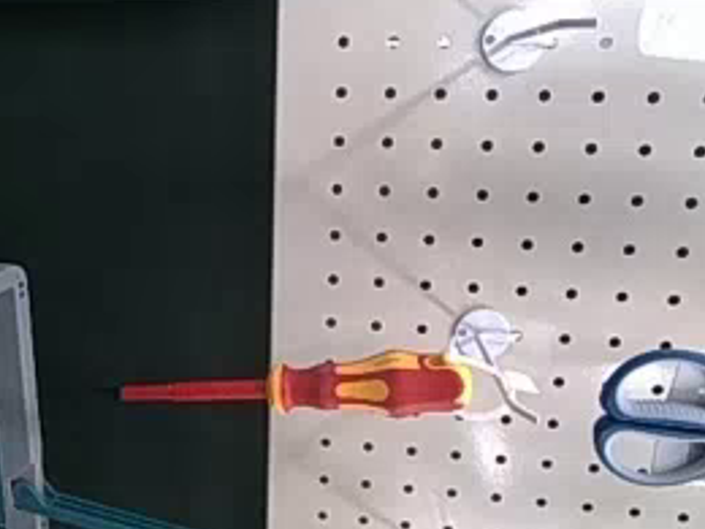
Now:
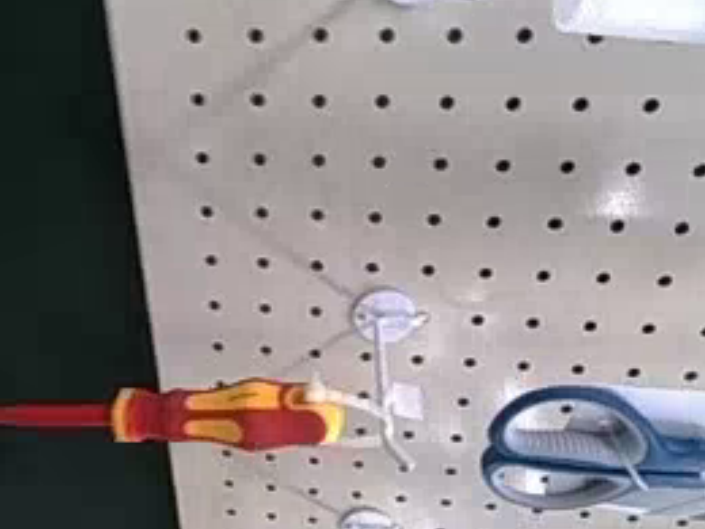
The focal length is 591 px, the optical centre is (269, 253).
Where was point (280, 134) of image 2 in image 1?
[403, 170]
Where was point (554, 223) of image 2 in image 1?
[629, 249]
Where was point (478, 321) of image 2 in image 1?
[565, 340]
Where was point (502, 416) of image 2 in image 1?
[614, 378]
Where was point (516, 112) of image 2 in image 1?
[593, 155]
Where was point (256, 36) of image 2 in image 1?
[390, 93]
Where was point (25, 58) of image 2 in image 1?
[195, 111]
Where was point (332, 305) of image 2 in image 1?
[436, 322]
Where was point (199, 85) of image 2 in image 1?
[341, 129]
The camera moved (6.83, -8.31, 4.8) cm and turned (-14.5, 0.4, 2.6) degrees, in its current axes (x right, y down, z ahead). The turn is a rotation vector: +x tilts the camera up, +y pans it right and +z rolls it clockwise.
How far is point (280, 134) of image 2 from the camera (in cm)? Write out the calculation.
In image 1: (403, 170)
Lens distortion: small
Corrected for the turn = (403, 170) rotated by (14.5, -0.4, -2.6) degrees = (401, 2)
Parallax in y = 2 - 134 = -132 px
Pixels from centre = 2 - 253 = -251 px
Depth = (focal length * move down - pixels from centre * move ahead) / parallax = (591 * (-8.31) - (-251) * 4.8) / (-132) = (-4911.21 - (-1204.8)) / (-132) = -3706.41 / (-132) = 28.1 cm
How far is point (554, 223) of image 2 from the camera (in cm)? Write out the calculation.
In image 1: (629, 249)
Lens distortion: small
Corrected for the turn = (629, 249) rotated by (14.5, -0.4, -2.6) degrees = (633, 79)
Parallax in y = 79 - 223 = -144 px
Pixels from centre = 79 - 253 = -174 px
Depth = (focal length * move down - pixels from centre * move ahead) / parallax = (591 * (-8.31) - (-174) * 4.8) / (-144) = (-4911.21 - (-835.2)) / (-144) = -4076.01 / (-144) = 28.3 cm
